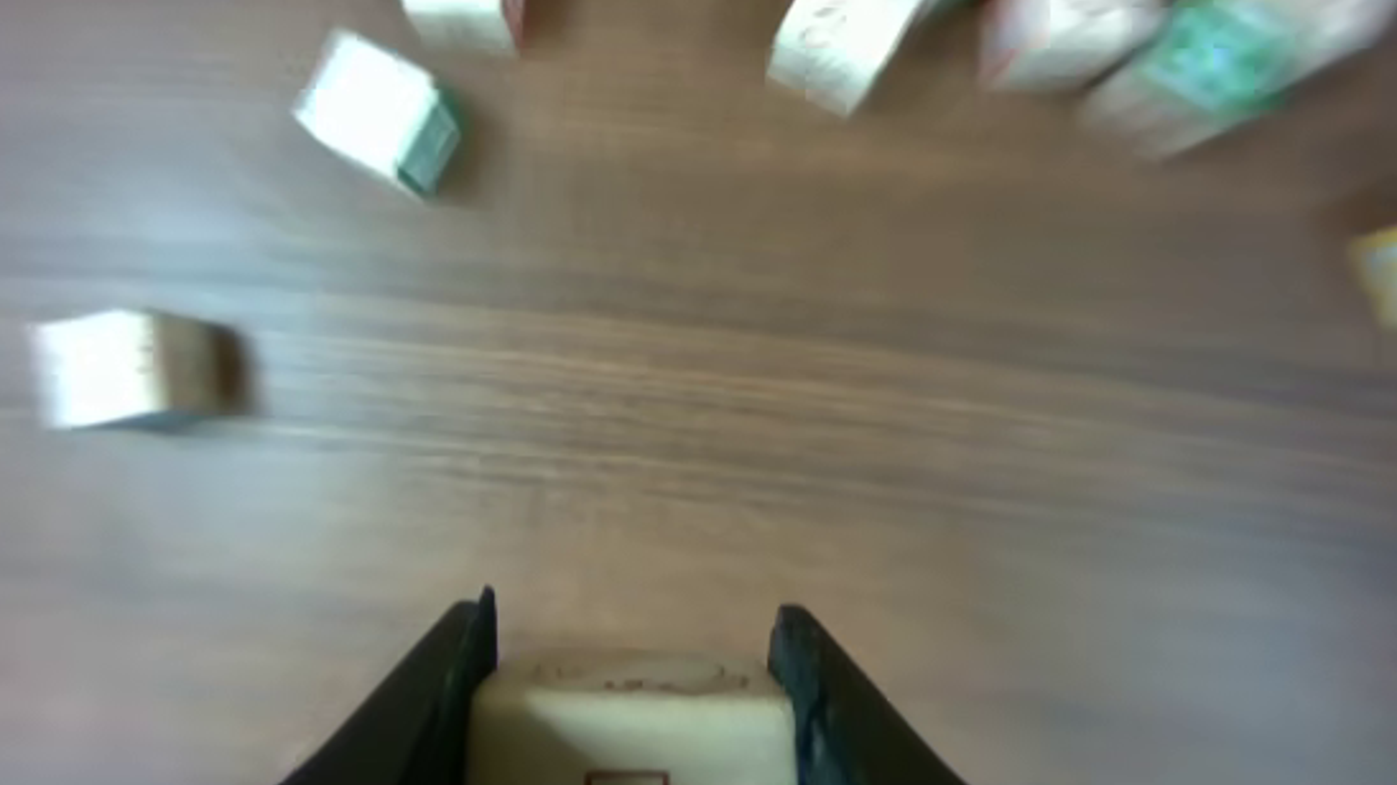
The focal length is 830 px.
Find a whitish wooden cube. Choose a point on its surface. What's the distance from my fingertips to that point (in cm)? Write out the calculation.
Where the fingertips would meet: at (632, 646), depth: about 9.5 cm
Whitish wooden cube: at (600, 727), depth: about 7.5 cm
Ahead = object depth - fingertip depth = 7.5 - 9.5 = -2.0 cm
Right of the fingertips: about -0.3 cm
Down from the fingertips: about 0.0 cm
Distance = sqrt(ahead^2 + right^2 + down^2) = sqrt((-2.0)^2 + (-0.3)^2 + 0.0^2) = 2.0 cm
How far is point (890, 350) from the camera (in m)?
0.25
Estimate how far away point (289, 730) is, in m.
0.25
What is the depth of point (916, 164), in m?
0.26
